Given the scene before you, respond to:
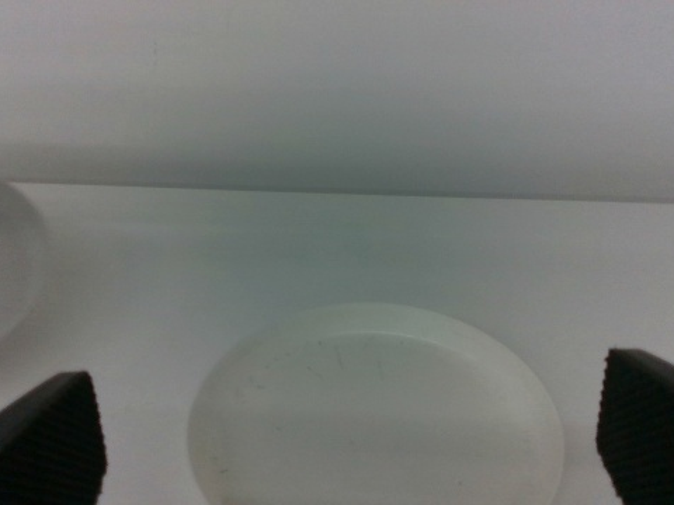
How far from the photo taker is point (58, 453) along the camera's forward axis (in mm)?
103

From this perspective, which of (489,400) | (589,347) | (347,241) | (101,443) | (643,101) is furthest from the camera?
(643,101)

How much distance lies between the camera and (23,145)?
646 mm

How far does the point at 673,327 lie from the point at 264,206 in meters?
0.325

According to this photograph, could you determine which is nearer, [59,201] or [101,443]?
[101,443]

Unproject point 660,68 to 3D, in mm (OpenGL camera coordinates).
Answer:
(294, 168, -584)

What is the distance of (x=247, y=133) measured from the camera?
2.075 feet

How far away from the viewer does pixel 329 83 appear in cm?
60.3

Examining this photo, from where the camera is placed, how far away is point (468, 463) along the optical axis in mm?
323

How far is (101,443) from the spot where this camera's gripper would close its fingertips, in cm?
5.0

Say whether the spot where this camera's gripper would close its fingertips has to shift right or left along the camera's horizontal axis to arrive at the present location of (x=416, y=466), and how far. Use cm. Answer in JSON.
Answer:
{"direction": "right", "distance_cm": 3.5}

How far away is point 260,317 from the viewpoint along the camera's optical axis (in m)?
0.423

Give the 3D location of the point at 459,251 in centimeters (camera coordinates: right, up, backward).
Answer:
(9.6, 0.1, -50.0)

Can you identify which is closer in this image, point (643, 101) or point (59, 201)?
point (59, 201)

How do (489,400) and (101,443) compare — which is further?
(489,400)

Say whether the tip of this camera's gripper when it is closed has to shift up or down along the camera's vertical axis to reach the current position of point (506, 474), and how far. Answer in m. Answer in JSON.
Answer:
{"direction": "down", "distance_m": 0.079}

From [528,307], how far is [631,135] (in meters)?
0.279

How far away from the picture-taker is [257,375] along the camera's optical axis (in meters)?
0.366

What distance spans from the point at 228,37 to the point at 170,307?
28.2 centimetres

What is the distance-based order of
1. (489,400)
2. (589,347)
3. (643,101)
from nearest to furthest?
(489,400) < (589,347) < (643,101)

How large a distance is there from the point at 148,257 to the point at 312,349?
0.546ft

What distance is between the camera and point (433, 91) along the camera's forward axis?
604 mm

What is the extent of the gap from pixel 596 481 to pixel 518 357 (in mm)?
93

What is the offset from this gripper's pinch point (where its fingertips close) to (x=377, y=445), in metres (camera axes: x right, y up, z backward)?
(0.016, -0.068, -0.210)

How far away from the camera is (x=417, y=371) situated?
37.7 centimetres

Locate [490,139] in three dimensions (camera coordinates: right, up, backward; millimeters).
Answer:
(151, 111, -628)

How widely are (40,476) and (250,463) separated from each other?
0.745 feet
